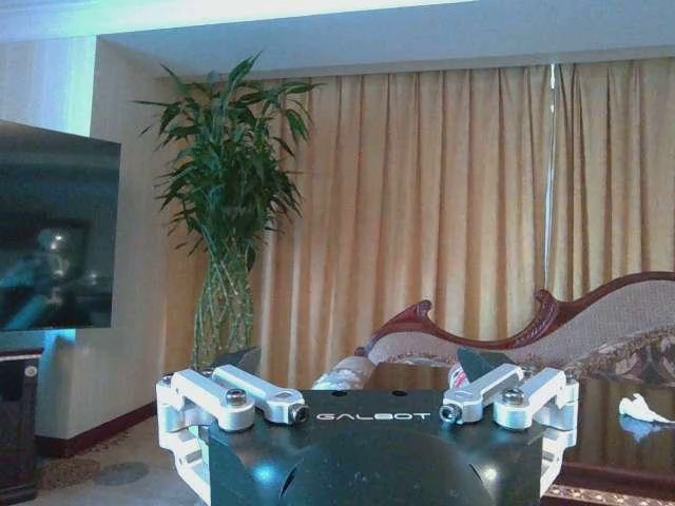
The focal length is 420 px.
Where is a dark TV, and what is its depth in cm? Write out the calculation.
Pixel: (59, 178)
Endpoints: (60, 133), (60, 327)
Size in pixels = 327 − 133 = 194 px
Real size ≈ 92.3 cm
Depth = focal length × real size ÷ size in pixels = 420 × 92.3 ÷ 194 = 199.8 cm
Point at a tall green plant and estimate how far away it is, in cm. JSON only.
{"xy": [226, 179], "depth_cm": 203.3}
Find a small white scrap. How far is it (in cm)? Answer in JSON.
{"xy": [636, 408], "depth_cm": 62.2}
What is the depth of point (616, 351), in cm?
167.8
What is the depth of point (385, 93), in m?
2.719
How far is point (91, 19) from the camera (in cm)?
224.8
